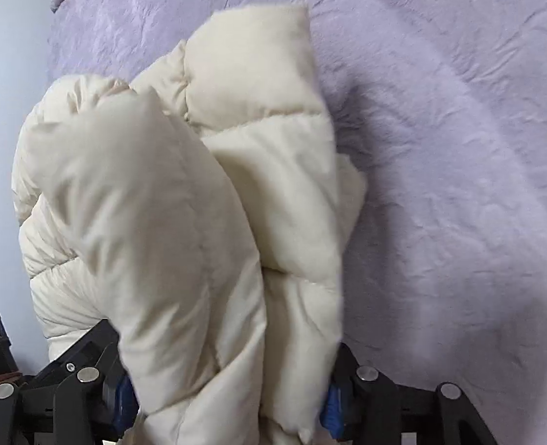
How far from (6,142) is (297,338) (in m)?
1.58

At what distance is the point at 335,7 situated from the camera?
14.4 cm

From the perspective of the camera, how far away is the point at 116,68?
1.040ft

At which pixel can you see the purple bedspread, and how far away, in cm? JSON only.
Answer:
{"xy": [455, 150], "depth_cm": 11.6}

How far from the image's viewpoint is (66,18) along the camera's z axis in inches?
23.10

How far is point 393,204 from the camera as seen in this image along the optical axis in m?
0.13

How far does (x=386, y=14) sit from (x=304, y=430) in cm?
19.3

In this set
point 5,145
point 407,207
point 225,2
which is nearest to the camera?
point 407,207

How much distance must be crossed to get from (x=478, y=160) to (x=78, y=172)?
0.14m

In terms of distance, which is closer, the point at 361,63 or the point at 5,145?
the point at 361,63

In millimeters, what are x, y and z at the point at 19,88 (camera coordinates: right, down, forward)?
(-1270, -737, 1034)

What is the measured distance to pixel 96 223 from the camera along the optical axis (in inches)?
2.47

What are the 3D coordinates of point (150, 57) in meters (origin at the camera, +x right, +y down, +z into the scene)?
(-0.122, -0.177, 0.264)

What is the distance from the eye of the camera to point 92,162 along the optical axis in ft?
0.20

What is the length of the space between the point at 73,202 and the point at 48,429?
70mm

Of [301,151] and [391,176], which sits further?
[391,176]

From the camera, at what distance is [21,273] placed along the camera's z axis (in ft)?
3.10

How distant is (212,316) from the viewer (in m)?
0.08
